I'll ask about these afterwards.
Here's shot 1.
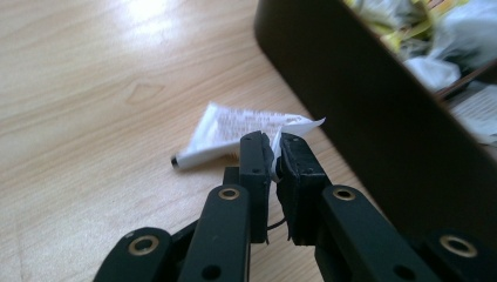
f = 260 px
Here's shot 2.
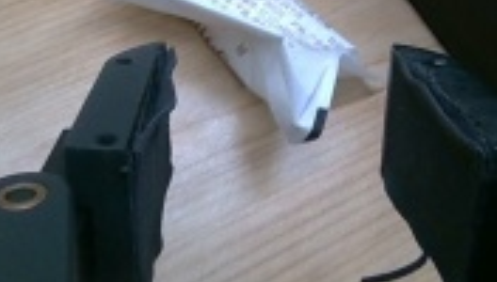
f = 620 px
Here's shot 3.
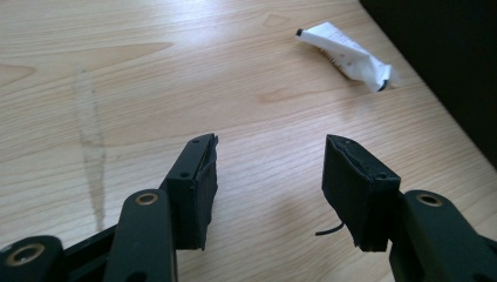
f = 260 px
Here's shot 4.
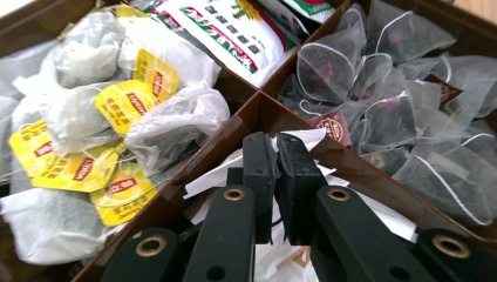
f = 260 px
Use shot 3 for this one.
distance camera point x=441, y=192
13.8 cm
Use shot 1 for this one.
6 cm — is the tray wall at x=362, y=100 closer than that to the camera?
no
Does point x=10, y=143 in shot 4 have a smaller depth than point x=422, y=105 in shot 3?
yes
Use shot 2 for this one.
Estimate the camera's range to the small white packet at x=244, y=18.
13.2 cm
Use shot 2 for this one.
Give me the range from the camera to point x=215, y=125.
14.1 cm
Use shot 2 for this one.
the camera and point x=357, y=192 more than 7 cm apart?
yes
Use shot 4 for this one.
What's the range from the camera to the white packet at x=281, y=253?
10.8 cm
